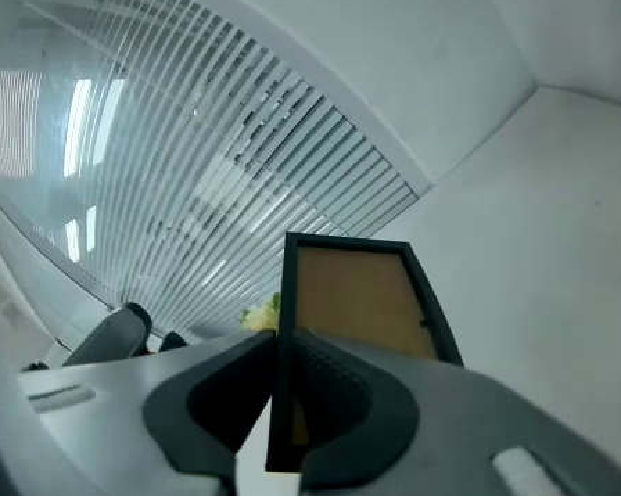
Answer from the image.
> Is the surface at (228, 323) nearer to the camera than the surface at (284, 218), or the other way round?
the surface at (284, 218)
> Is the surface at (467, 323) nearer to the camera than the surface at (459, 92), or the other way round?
the surface at (467, 323)
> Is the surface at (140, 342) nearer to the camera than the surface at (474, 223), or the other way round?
the surface at (140, 342)
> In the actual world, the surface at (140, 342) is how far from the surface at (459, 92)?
approx. 0.470 meters
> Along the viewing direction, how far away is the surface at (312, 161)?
approx. 0.349 meters
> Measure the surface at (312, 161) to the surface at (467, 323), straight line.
approx. 0.322 meters
